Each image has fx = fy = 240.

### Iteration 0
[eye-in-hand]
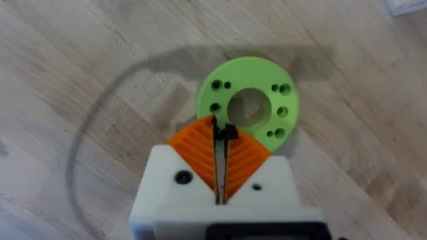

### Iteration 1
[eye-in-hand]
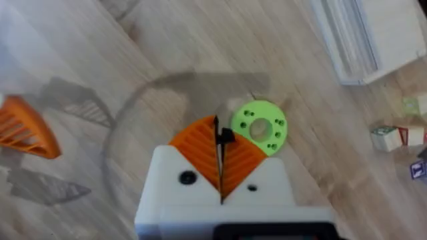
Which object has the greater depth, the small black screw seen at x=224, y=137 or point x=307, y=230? small black screw seen at x=224, y=137
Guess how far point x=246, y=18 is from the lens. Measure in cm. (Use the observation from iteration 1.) 36
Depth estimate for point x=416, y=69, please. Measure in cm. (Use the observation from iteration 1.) 42
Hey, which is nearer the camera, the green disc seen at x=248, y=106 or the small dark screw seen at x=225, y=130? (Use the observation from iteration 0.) small dark screw
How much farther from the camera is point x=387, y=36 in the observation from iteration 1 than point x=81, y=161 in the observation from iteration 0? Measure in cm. 12
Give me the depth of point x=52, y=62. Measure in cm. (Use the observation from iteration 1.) 33
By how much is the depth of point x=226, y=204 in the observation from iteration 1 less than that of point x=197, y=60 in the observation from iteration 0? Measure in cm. 8
